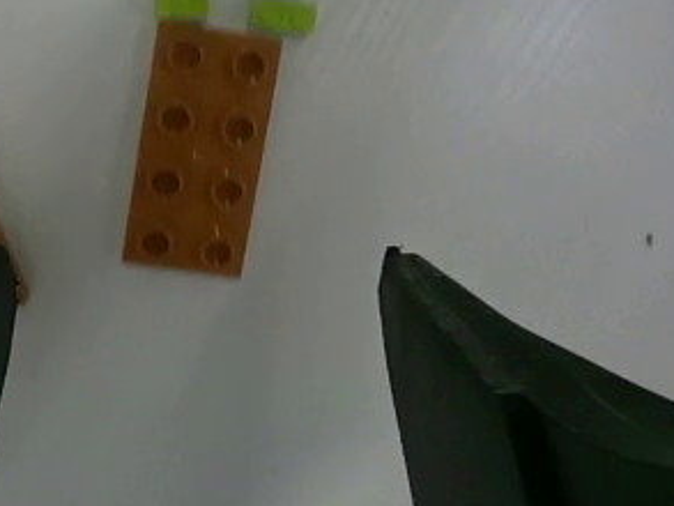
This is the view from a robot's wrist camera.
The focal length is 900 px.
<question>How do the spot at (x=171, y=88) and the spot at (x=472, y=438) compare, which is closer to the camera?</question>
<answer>spot at (x=472, y=438)</answer>
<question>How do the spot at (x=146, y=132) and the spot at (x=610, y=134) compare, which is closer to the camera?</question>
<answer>spot at (x=146, y=132)</answer>
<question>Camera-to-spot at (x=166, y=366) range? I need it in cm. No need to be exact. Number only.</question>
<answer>25</answer>
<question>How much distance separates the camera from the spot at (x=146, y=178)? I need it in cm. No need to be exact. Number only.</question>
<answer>22</answer>
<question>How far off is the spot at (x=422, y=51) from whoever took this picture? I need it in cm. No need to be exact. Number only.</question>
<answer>24</answer>
